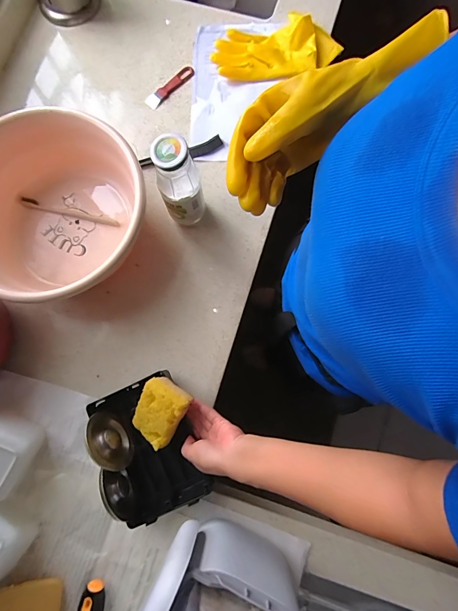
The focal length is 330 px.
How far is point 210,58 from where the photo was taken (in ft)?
2.057

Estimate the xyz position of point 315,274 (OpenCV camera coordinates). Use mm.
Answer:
(66, -23, 253)

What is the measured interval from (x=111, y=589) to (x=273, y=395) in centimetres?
74.8

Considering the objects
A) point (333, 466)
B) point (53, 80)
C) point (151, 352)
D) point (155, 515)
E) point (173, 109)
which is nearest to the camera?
point (333, 466)

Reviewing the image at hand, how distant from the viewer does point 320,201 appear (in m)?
0.258

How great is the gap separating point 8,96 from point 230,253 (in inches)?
21.94

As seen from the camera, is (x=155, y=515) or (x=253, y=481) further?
(x=155, y=515)

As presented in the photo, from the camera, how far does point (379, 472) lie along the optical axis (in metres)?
0.319

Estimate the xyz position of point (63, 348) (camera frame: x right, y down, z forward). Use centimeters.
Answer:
(-27.0, 7.1, 54.2)

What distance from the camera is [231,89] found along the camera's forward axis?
2.067 feet

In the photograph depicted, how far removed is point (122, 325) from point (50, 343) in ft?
0.382

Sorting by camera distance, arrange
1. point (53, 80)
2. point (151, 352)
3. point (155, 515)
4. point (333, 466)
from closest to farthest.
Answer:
point (333, 466) → point (155, 515) → point (151, 352) → point (53, 80)

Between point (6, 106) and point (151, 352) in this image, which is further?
point (6, 106)

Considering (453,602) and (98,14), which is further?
(98,14)

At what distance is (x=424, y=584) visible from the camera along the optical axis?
494mm

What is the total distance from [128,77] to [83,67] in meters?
0.089

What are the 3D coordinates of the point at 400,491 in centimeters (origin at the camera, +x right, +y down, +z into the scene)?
(15.5, 16.7, 29.8)

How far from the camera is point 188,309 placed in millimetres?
559

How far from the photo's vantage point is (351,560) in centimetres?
50.1

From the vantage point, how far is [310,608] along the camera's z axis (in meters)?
0.471

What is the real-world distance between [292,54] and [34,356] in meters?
0.719

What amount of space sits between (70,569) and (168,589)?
0.860 feet

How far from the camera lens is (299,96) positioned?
269mm
